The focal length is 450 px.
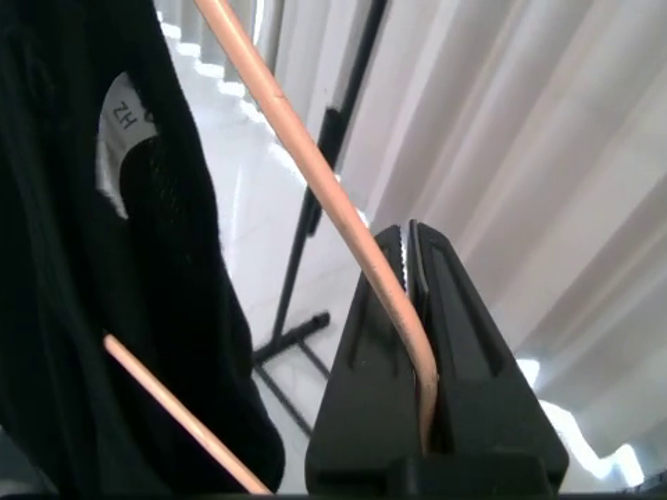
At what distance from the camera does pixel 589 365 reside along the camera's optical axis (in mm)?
1093

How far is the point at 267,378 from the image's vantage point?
48.08 inches

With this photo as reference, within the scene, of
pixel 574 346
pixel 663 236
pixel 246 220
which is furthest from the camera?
pixel 246 220

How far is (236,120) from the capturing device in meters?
1.948

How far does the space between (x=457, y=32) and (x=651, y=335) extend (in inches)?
33.48

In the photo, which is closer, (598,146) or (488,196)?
(598,146)

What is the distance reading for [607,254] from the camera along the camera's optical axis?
3.190 feet

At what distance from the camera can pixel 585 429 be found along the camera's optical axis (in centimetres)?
117.0

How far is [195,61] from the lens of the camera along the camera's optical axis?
218.8cm

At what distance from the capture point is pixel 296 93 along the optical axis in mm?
1671

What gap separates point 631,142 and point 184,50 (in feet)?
6.792

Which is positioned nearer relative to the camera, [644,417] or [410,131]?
[644,417]

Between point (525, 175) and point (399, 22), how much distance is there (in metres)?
0.549

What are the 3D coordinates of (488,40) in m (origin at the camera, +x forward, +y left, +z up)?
(1.059, -0.378, 0.511)

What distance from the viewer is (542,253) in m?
1.103

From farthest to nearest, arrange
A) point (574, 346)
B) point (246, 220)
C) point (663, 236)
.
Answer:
point (246, 220) > point (574, 346) > point (663, 236)

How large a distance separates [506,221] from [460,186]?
17.5 cm

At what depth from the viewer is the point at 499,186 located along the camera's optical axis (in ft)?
3.746

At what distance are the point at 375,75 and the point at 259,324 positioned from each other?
0.819 m

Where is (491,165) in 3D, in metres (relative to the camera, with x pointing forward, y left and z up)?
(1.156, -0.418, 0.224)

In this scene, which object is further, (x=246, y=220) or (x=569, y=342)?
(x=246, y=220)

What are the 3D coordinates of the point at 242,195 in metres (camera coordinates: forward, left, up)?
(1.671, 0.328, 0.203)

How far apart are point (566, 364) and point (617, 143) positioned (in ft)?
1.946
